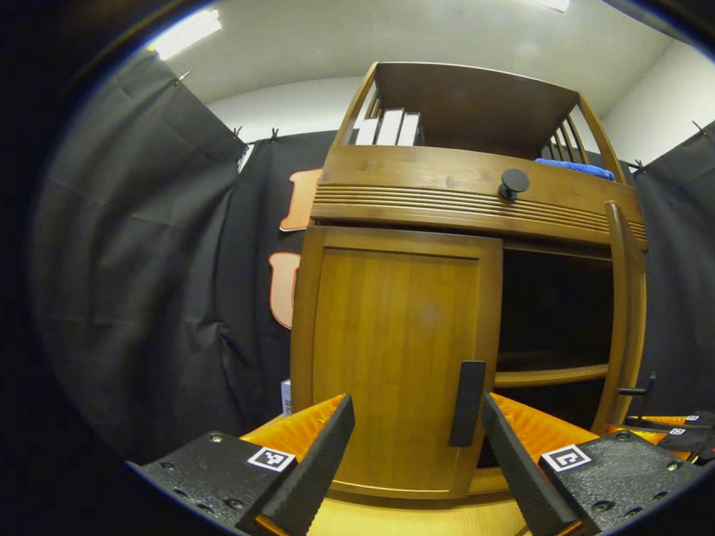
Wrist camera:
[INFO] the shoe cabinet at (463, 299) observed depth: 12.0 in
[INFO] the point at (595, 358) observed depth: 12.7 in
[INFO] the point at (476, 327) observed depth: 11.6 in
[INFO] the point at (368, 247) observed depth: 13.3 in
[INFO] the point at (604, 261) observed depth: 10.9 in
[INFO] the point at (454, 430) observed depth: 9.7 in
